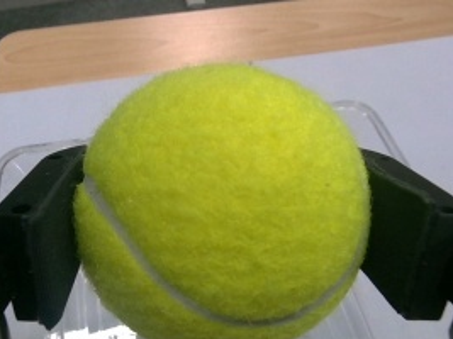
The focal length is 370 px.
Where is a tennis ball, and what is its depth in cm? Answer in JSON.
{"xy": [221, 205], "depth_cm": 7.1}
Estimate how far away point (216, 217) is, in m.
0.072
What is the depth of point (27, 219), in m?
0.073
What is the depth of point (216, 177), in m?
0.071
